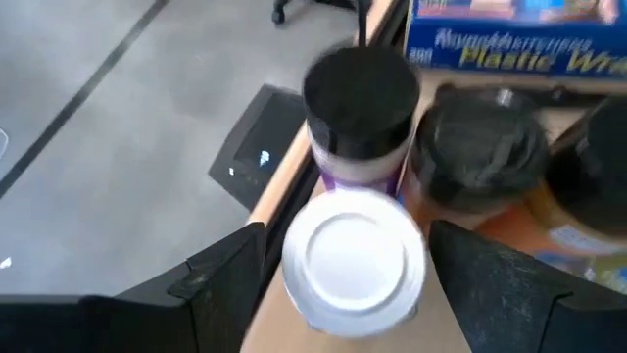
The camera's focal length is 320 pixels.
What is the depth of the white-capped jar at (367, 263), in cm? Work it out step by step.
Actual span ≈ 3.9 cm
Opposite edges: (281, 261), (425, 265)
Span in pixels = √((425 − 281)² + (265 − 261)²) = 144 px
Distance from the camera = focal length × actual span ÷ span in pixels = 320 × 3.9 ÷ 144 = 8.7 cm
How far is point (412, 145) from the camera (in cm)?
12.4
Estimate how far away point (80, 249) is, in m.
1.157
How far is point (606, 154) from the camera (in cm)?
9.4
